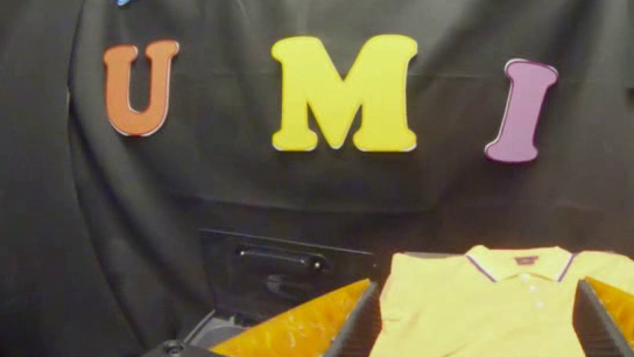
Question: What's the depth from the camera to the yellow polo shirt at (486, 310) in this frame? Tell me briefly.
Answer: Approximately 0.406m.

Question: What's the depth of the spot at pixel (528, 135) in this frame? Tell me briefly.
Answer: Approximately 0.798m.

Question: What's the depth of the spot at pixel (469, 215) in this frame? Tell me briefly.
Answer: Approximately 0.886m.

